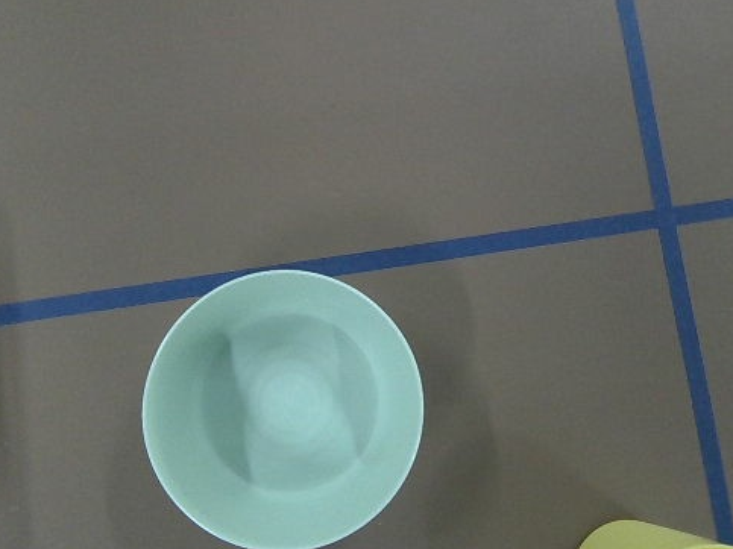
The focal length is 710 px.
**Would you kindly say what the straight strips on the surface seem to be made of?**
Probably adhesive tape

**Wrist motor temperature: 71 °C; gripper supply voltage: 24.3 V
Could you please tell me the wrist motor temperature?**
71 °C

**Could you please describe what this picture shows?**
A pale green round bowl seen from above sits on a grey-brown surface marked with crossing blue lines, with part of a yellow object at the bottom right edge.

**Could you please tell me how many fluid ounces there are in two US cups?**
There are 16 US fluid ounces in two US cups.

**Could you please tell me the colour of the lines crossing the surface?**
Dark blue

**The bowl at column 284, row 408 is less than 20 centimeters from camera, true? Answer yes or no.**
no

